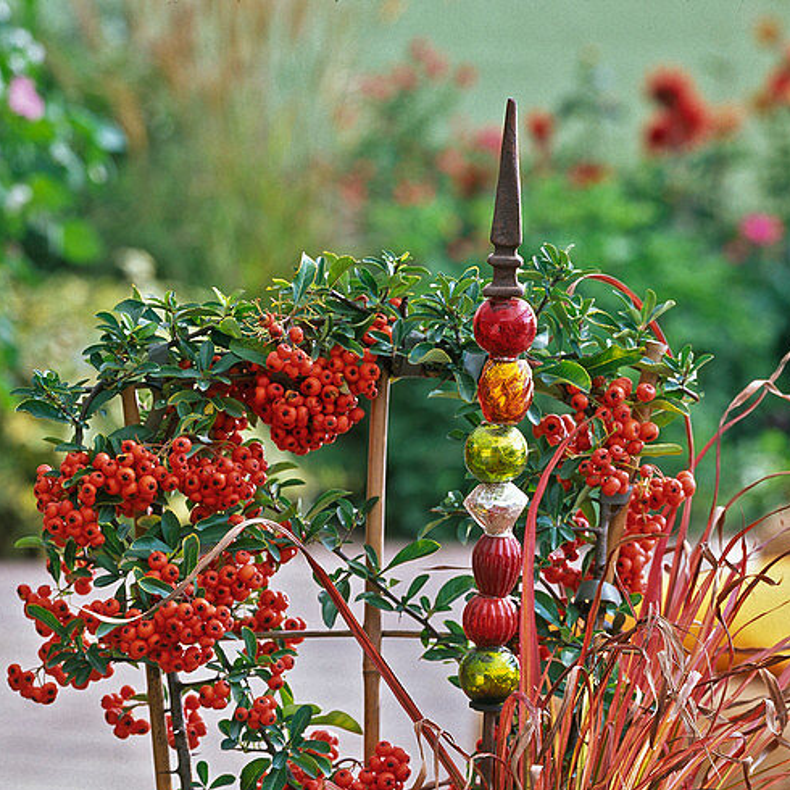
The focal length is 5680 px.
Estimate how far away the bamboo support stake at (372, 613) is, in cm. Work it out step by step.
Edge pixels: (380, 381), (368, 759)
Real size ~ 24.3 cm
Size in the image = sqrt((380 - 368)**2 + (759 - 381)**2) = 378 px
Distance from the camera = focal length * real size / size in the image = 5680 * 24.3 / 378 = 365.1 cm
